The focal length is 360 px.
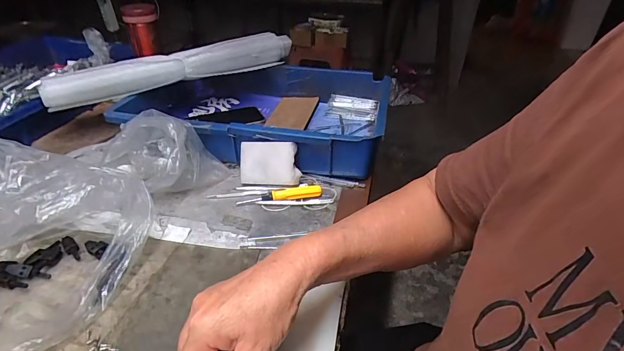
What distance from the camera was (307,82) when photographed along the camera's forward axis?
722 millimetres

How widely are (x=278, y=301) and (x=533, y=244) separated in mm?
165

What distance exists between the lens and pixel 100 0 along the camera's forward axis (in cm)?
164.2

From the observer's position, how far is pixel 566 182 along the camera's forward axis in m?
0.201

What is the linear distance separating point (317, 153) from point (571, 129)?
0.335 metres

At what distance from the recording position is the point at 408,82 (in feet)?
6.667

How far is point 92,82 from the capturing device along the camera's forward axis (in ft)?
1.833

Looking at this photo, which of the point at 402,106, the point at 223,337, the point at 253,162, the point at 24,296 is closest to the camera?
the point at 223,337

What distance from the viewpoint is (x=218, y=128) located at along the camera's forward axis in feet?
1.703

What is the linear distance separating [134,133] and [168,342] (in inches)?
11.31

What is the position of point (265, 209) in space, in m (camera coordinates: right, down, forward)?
(-0.062, 0.046, 0.486)

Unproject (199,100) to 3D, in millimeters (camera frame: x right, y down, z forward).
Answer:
(-244, -162, 778)

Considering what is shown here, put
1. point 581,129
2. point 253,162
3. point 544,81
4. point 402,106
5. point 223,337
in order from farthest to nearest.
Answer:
point 544,81 → point 402,106 → point 253,162 → point 223,337 → point 581,129

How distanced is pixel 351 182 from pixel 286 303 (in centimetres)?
29.2

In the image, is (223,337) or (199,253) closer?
(223,337)

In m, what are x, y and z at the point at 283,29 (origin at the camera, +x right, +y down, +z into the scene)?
(-0.170, -0.872, 2.150)

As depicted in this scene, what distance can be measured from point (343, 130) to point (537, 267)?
468 mm

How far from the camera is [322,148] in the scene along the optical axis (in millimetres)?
499

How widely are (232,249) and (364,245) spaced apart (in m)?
0.185

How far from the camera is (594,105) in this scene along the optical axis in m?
0.198

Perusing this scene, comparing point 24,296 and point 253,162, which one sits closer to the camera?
point 24,296

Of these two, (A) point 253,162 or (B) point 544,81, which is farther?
(B) point 544,81

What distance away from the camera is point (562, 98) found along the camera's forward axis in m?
0.216
